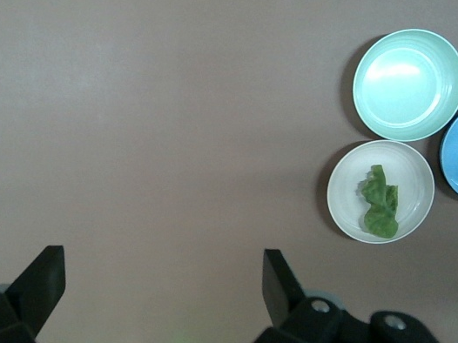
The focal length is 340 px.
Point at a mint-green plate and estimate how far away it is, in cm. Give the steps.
Location: (407, 75)
Endpoints: (407, 30), (407, 140)
Size in pixels = 140 − 30 = 110 px
Real size ≈ 19.6 cm
Distance from the camera = focal length × real size ÷ size in pixels = 340 × 19.6 ÷ 110 = 60.6 cm
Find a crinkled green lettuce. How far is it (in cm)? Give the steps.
Location: (380, 223)
Endpoints: (379, 164), (379, 236)
Size in pixels = 236 − 164 = 72 px
Real size ≈ 13.6 cm
Distance from the camera = focal length × real size ÷ size in pixels = 340 × 13.6 ÷ 72 = 64.2 cm
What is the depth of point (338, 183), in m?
0.63
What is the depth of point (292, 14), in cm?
60.3
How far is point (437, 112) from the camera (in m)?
0.61
